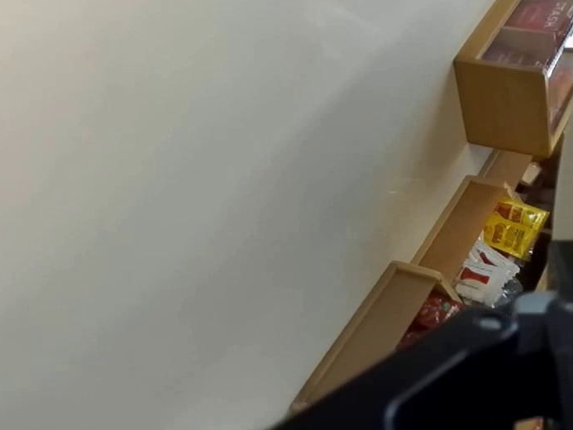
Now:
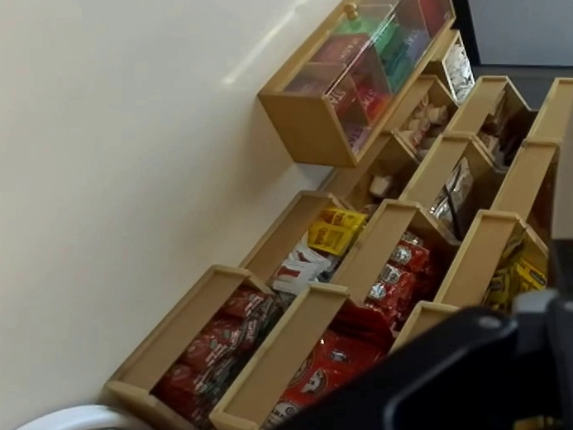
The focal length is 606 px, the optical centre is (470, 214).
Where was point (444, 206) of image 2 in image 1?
out of view
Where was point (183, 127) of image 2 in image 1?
[391, 95]
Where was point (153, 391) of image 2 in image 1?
hidden
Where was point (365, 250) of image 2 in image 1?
hidden
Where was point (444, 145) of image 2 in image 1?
out of view
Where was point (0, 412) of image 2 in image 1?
out of view
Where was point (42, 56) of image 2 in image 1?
out of view
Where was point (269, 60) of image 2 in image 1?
[466, 19]
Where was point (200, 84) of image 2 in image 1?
[411, 43]
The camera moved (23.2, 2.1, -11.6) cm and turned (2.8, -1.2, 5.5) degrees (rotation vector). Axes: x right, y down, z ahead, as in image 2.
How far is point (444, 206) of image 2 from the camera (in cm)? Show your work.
Same point in image 1: out of view, so can't triangulate
Depth by eye ~ 82.8 cm
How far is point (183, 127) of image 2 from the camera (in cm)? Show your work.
Same point in image 1: (391, 95)
Lens distortion: small
With the camera's turn undone = (391, 95) rotated by (-2.8, 1.2, -5.5) degrees = (395, 133)
Disparity in x = 395 - 183 = 212 px
Pixels from centre = 395 - 470 = -75 px
Depth = (focal length * move right - pixels from centre * move ahead) / disparity = (606 * 23.2 - (-75) * (-11.6)) / 212 = (14059.2 - 870) / 212 = 13189.2 / 212 = 62.2 cm
